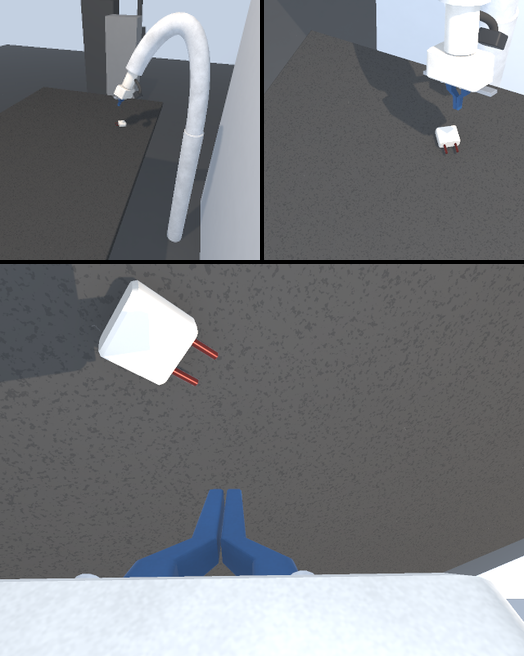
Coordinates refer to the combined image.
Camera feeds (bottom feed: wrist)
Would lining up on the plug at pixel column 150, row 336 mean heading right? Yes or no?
No.
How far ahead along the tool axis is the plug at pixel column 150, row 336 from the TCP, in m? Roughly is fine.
0.07 m.
